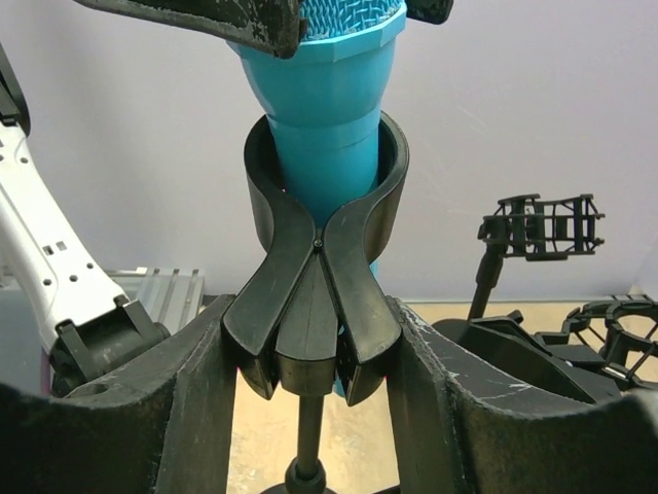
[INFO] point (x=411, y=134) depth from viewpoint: 618 mm.
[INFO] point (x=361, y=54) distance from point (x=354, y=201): 43 mm.
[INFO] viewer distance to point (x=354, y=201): 135 mm.
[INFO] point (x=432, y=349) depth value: 97 mm.
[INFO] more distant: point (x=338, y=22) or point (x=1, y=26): Point (x=1, y=26).
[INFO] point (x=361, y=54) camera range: 107 mm.
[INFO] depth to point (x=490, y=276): 505 mm.
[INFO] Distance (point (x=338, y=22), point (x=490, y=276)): 447 mm.
